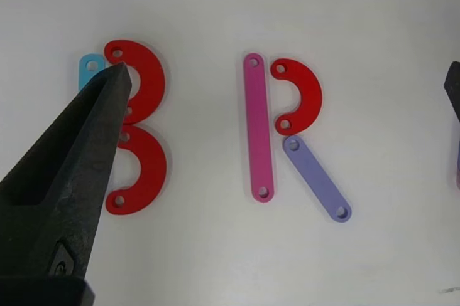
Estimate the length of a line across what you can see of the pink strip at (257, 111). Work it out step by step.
Physical size ≈ 13.1 cm
Edge pixels: (254, 52), (263, 202)
Apparent size = √((263 - 254)² + (202 - 52)²) = 150 px
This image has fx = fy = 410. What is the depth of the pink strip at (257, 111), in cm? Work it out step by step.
Distance = focal length · physical size / apparent size = 410 · 13.1 / 150 = 35.8 cm
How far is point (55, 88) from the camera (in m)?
0.34
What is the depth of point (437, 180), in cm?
37.3
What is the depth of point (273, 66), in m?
0.37
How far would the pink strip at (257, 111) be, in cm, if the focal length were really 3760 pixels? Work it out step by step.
Distance = focal length · physical size / apparent size = 3760 · 13.1 / 150 = 328.4 cm
